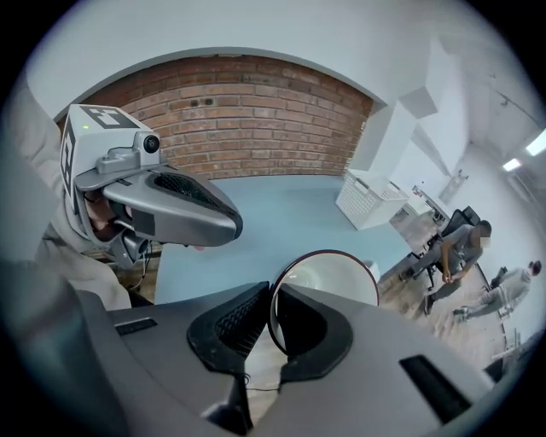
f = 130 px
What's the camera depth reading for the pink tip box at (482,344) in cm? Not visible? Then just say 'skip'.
skip
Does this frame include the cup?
yep
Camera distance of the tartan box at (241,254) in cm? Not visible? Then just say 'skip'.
skip
